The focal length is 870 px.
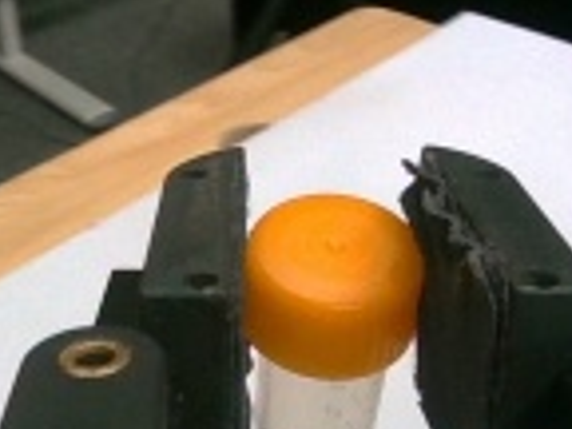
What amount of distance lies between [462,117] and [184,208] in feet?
1.698

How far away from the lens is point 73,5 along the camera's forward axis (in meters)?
2.228

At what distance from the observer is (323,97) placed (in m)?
0.604

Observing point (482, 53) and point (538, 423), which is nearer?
point (538, 423)

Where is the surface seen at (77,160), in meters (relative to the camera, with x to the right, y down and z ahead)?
(-0.138, -0.036, 0.566)

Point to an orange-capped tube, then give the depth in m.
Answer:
(327, 295), 0.089 m

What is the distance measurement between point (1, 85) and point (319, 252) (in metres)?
1.898

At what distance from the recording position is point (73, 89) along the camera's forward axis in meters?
1.784

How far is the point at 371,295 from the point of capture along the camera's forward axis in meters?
0.090

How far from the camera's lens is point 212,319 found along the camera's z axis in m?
0.075

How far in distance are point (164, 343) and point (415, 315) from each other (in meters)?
0.032

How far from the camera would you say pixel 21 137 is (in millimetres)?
1695

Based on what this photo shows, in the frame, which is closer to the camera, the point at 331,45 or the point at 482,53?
the point at 482,53

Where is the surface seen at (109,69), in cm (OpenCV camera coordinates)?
(-40.1, -32.9, 193.4)

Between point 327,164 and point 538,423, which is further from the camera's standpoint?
point 327,164

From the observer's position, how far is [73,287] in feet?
1.439

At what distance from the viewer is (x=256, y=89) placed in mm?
650

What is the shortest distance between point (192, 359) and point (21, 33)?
2.151 m
